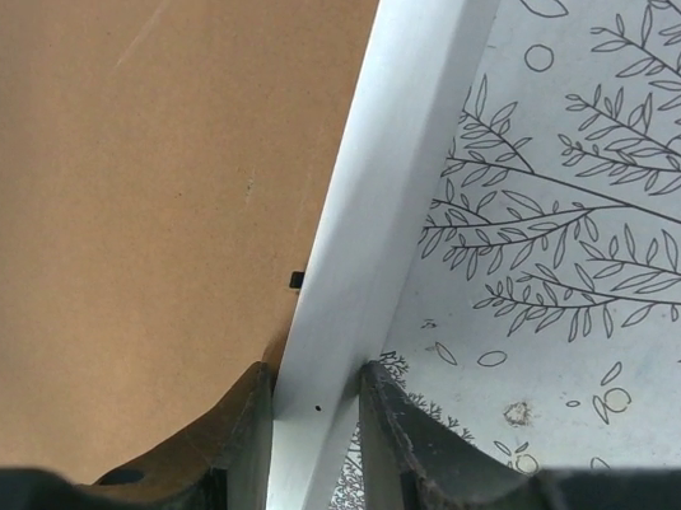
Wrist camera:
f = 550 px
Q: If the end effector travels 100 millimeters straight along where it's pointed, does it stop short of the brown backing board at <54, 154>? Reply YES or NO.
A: NO.
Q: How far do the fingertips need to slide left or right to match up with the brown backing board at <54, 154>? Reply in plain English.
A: The arm's lateral step to align the jaws with the brown backing board at <54, 154> is 8.1 centimeters to the left.
